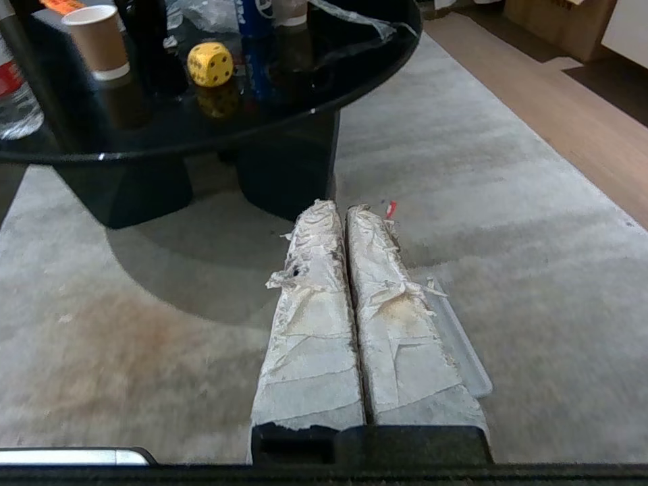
Please estimate how far pixel <46, 145> lies from pixel <539, 258>.
(1) 1.704m
(2) 0.516m
(3) 0.284m
(4) 0.938m
Answer:
4
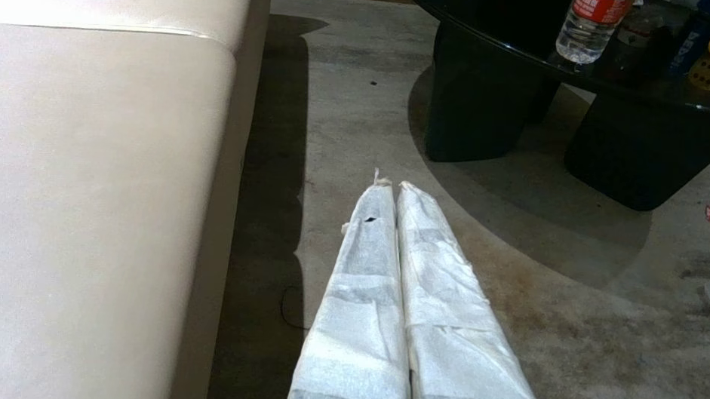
Please estimate how far pixel <136, 382> lies from pixel <315, 136>.
(1) 4.010m
(2) 1.950m
(3) 0.948m
Answer:
3
